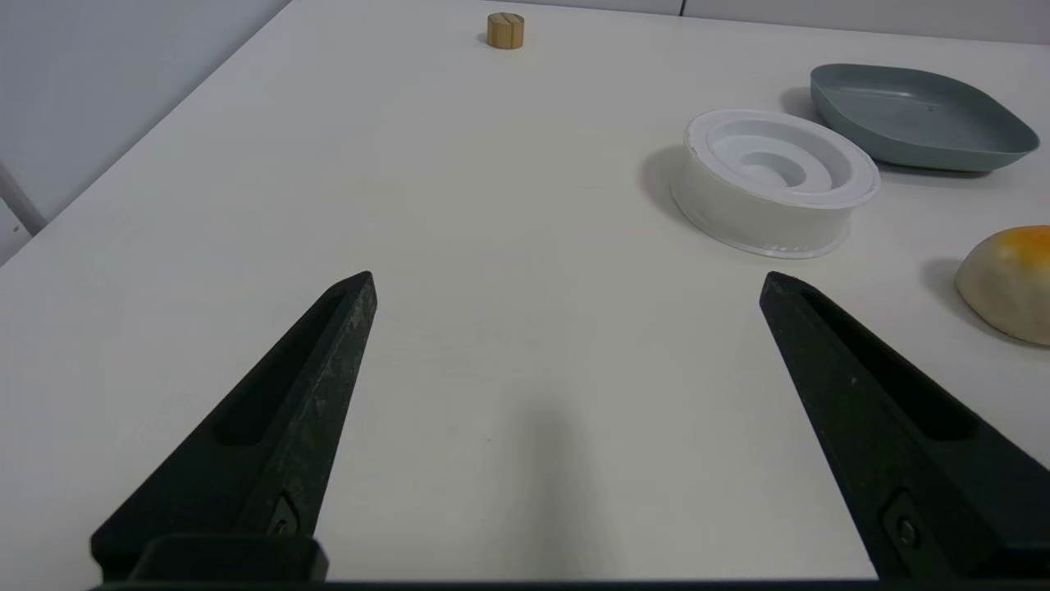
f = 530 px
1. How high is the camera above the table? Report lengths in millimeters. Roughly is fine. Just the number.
171
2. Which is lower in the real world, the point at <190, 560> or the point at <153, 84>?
point at <153, 84>
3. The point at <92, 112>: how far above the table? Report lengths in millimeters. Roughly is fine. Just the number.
26
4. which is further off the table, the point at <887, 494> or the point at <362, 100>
point at <887, 494>
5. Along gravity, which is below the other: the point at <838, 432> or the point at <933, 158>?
point at <933, 158>
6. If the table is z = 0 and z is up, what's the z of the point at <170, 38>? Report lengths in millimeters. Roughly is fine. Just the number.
34
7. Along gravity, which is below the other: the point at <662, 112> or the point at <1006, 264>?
point at <662, 112>
